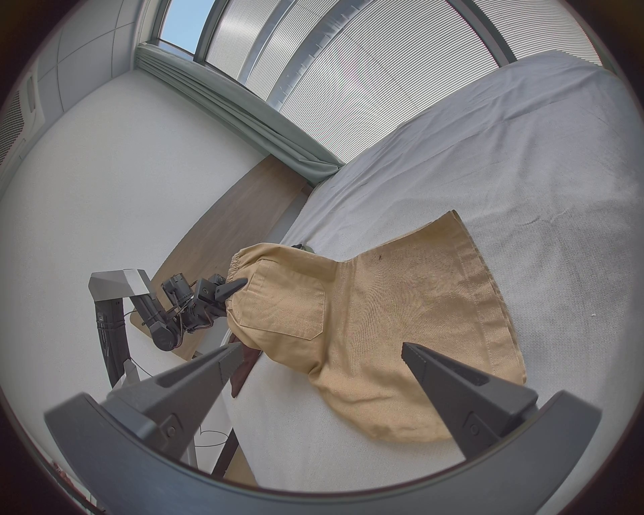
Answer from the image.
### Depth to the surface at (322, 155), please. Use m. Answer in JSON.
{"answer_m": 1.167}

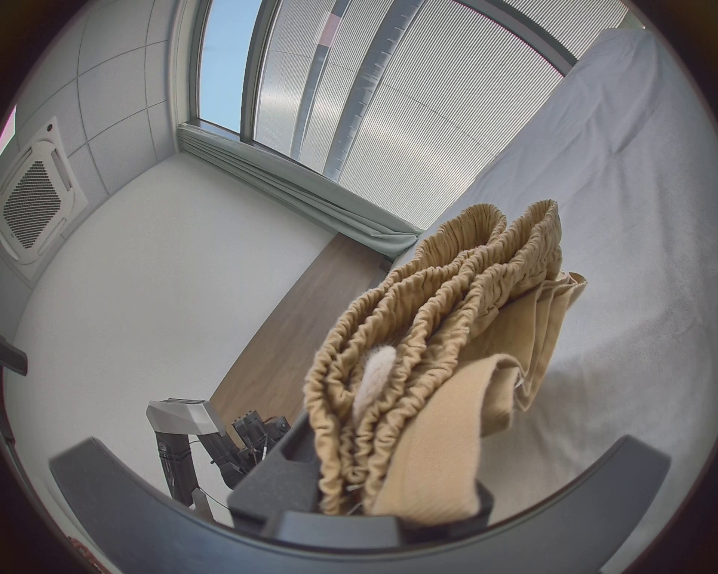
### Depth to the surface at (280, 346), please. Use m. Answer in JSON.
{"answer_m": 0.917}

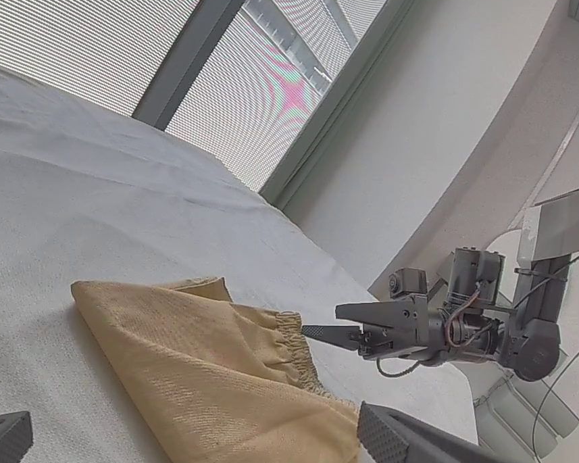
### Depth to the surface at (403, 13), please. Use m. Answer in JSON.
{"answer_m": 1.997}

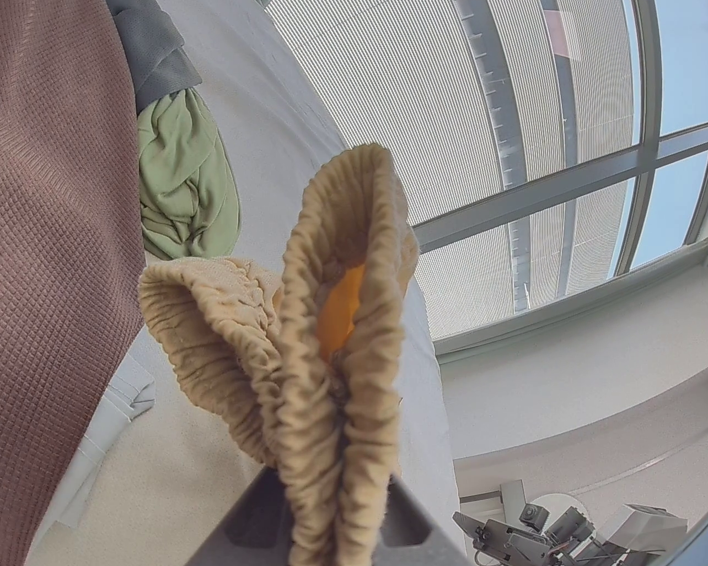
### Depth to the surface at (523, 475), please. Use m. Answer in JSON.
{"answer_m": 1.890}

